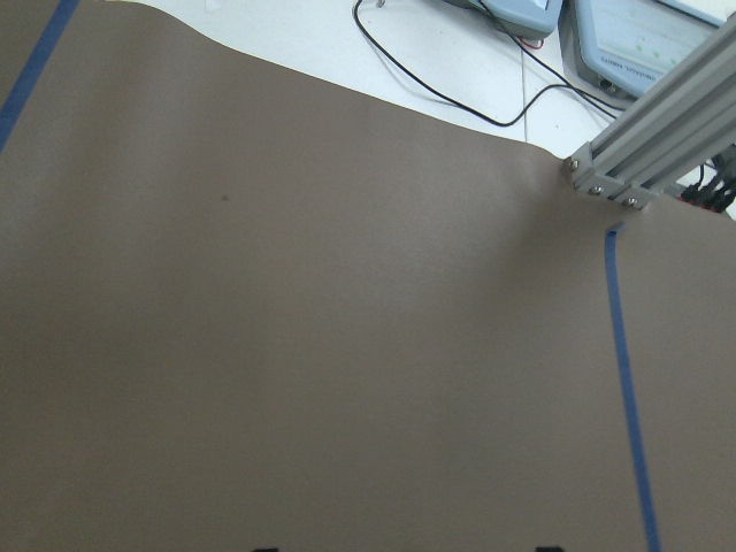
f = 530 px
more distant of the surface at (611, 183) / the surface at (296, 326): The surface at (611, 183).
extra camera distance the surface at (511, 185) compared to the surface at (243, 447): 0.136 m.
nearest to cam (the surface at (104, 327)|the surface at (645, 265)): The surface at (104, 327).
